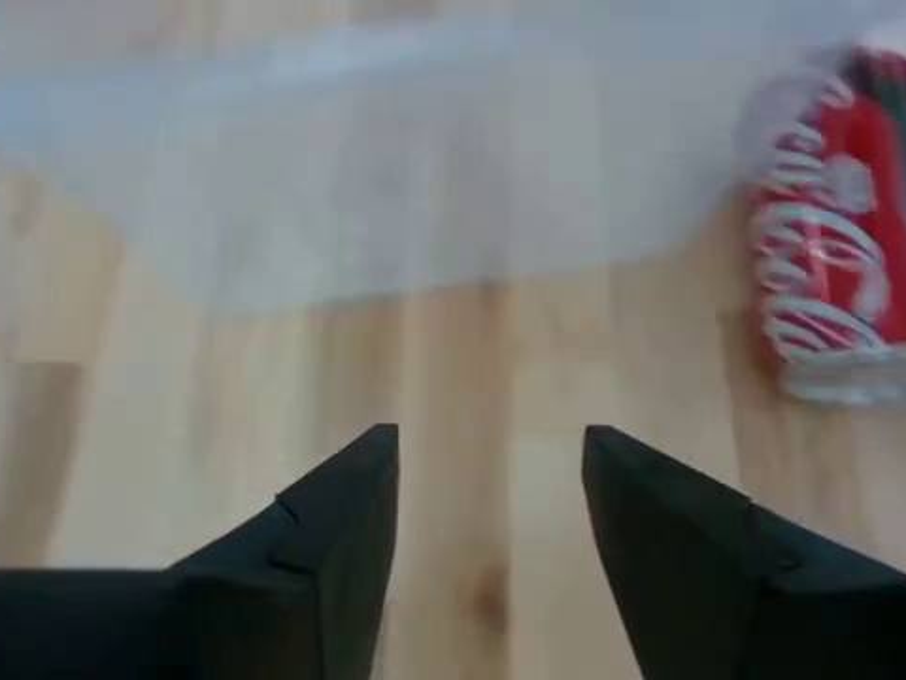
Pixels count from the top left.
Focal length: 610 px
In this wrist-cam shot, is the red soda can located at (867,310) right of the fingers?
Yes.
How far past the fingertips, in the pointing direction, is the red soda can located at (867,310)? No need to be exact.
4 inches.
